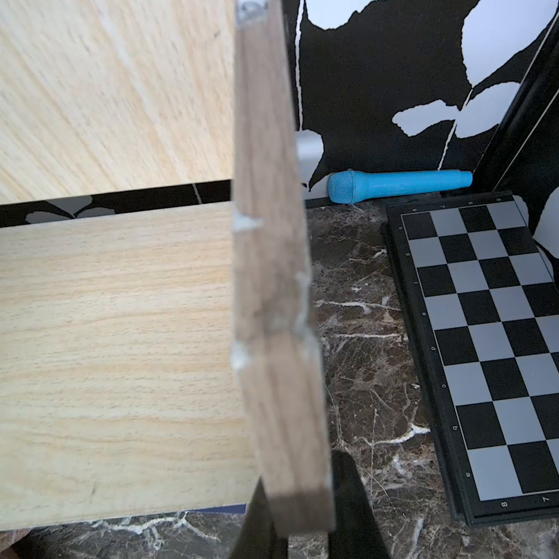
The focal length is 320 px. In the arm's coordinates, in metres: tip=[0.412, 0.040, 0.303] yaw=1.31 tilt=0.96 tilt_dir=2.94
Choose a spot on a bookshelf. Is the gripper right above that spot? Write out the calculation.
Bookshelf: at (92, 346)
Spot straight below the gripper: (306, 464)
Gap right in the picture ≈ -0.112 m
Gap up in the picture ≈ 0.049 m
Picture right, in the arm's axes = (cos(yaw), sin(yaw)) = (cos(1.31), sin(1.31)) = (0.258, 0.966)
Picture up, in the arm's axes = (-sin(yaw), cos(yaw)) = (-0.966, 0.258)
Move = gap right × picture right + gap up × picture up = -0.112 × (0.258, 0.966) + 0.049 × (-0.966, 0.258) = (-0.076, -0.096) m
Goal = tip + move = (0.412, 0.040) + (-0.076, -0.096) = (0.336, -0.056) m
Distance to move = √((-0.076)² + (-0.096)²) = 0.122 m
Lined up (within 0.02 m)? 0.122 ≥ 0.02, so no
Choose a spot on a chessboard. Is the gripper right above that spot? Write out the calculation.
Chessboard: at (507, 346)
Spot straight below the gripper: (306, 464)
Gap right in the picture ≈ 0.208 m
Gap up in the picture ≈ 0.113 m
Picture right, in the arm's axes = (cos(yaw), sin(yaw)) = (cos(1.31), sin(1.31)) = (0.258, 0.966)
Picture up, in the arm's axes = (-sin(yaw), cos(yaw)) = (-0.966, 0.258)
Move = gap right × picture right + gap up × picture up = 0.208 × (0.258, 0.966) + 0.113 × (-0.966, 0.258) = (-0.055, 0.230) m
Goal = tip + move = (0.412, 0.040) + (-0.055, 0.230) = (0.357, 0.270) m
Distance to move = √((-0.055)² + 0.230²) = 0.236 m
Lined up (within 0.02 m)? 0.236 ≥ 0.02, so no
